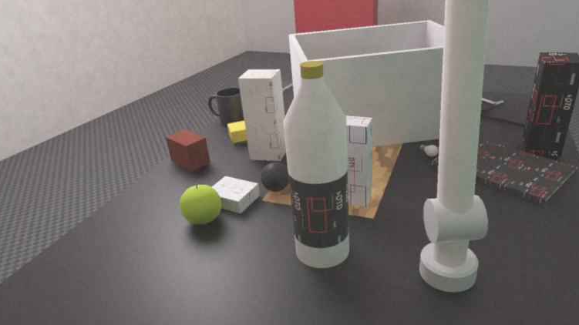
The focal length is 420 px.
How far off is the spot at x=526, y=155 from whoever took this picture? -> 89 centimetres or so.
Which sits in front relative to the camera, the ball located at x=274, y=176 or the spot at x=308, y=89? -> the spot at x=308, y=89
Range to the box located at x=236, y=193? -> It's about 82 centimetres away.
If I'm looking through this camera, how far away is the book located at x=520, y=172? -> Depth: 83 centimetres.
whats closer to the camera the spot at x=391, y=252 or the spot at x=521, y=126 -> The spot at x=391, y=252.
